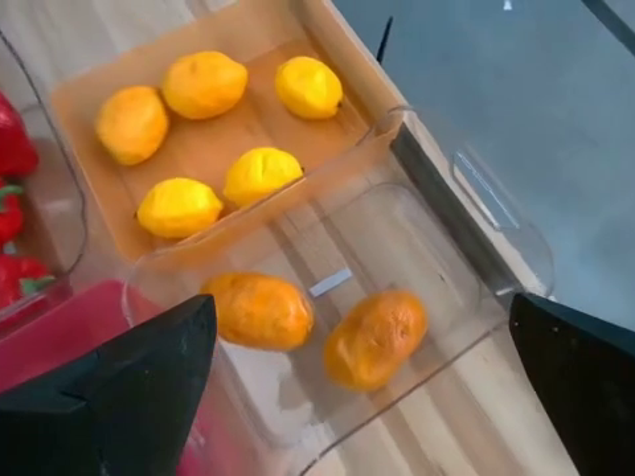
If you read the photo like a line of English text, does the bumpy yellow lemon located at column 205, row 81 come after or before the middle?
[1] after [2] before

2

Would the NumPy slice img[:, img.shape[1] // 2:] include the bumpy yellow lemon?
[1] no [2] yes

1

